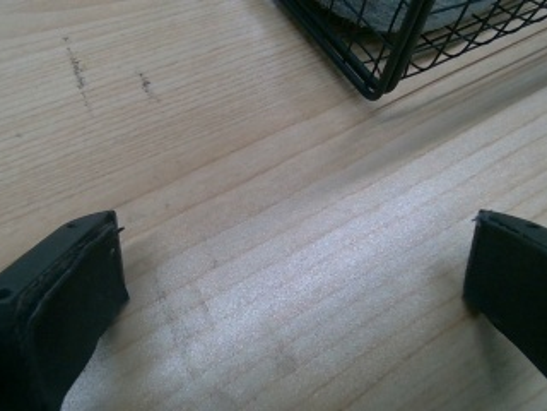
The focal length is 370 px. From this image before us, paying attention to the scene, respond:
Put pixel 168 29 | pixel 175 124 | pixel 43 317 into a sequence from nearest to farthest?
pixel 43 317
pixel 175 124
pixel 168 29

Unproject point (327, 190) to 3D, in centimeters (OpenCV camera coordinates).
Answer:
(1.6, -0.4, 11.2)

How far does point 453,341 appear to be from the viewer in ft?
0.307

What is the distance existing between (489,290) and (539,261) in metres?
0.014

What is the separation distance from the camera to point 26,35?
13.8 cm

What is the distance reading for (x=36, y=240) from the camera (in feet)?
0.329

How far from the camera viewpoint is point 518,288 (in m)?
0.076

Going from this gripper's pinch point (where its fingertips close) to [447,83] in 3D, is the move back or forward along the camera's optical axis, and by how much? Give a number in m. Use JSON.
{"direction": "forward", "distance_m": 0.020}

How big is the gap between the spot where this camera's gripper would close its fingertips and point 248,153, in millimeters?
27

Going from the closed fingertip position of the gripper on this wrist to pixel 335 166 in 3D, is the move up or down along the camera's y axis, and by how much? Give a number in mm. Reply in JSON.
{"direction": "up", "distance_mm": 19}

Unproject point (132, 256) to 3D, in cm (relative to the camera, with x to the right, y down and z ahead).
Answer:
(-3.9, 1.4, 10.0)

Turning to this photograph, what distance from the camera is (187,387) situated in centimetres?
8.6

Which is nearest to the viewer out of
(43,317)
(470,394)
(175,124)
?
(43,317)

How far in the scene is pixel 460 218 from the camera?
0.359ft

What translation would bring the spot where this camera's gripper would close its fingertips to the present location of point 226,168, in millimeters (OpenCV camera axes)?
(-18, -19, 0)

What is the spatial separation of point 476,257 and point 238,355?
59 mm

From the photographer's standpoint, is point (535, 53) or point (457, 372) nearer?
point (457, 372)

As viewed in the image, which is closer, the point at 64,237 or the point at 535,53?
the point at 64,237

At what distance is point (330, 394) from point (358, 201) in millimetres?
52

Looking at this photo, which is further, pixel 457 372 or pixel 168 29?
pixel 168 29

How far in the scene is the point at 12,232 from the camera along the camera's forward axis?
0.101m

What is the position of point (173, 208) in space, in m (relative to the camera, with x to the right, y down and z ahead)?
(-0.029, 0.001, 0.107)

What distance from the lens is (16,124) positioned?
0.118m

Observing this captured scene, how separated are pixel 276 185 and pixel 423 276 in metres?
0.048

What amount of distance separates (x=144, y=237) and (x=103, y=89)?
0.196 feet

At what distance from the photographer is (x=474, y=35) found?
135mm

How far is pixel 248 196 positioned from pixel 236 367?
4.7 centimetres
